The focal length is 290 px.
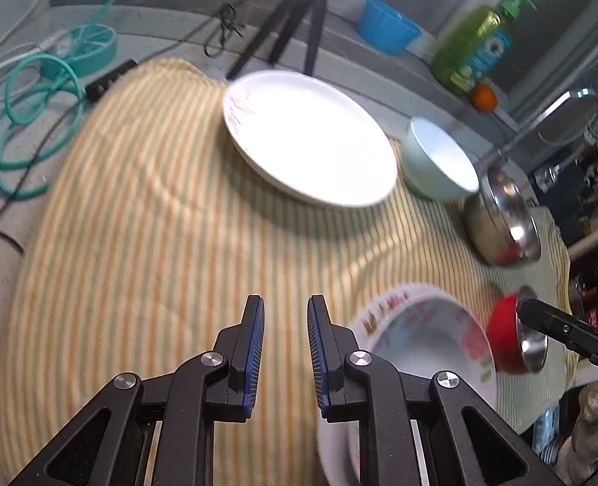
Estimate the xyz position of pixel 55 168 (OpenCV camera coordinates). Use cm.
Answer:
(-21.9, -6.5, 18.3)

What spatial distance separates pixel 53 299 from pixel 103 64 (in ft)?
0.969

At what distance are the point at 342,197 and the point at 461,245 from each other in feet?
0.598

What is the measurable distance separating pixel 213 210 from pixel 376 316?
0.453ft

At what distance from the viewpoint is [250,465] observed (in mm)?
141

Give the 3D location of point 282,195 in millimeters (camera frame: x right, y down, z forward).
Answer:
(-14, -39, 233)

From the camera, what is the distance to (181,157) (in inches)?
8.19

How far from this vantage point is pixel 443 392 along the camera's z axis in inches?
2.60

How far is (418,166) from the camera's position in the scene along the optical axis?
10.71 inches

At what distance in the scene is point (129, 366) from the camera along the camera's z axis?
0.138 meters

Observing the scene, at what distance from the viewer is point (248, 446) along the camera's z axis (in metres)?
0.146

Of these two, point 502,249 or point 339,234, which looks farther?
point 502,249

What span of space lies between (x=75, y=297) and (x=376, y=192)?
0.813 ft

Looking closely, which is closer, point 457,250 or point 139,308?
point 139,308

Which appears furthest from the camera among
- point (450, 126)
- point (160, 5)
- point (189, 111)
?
point (450, 126)

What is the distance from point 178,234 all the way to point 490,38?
0.553 meters

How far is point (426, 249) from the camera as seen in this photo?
27.8cm

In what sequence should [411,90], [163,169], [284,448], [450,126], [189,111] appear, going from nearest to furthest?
[284,448] < [163,169] < [189,111] < [411,90] < [450,126]

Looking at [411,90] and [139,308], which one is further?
[411,90]

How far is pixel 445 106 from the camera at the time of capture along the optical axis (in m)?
0.454

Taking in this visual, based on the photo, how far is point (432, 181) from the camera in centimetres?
27.0

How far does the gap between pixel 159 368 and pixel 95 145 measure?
0.173m

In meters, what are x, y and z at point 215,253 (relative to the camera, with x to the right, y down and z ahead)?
(-0.057, 0.008, 0.190)
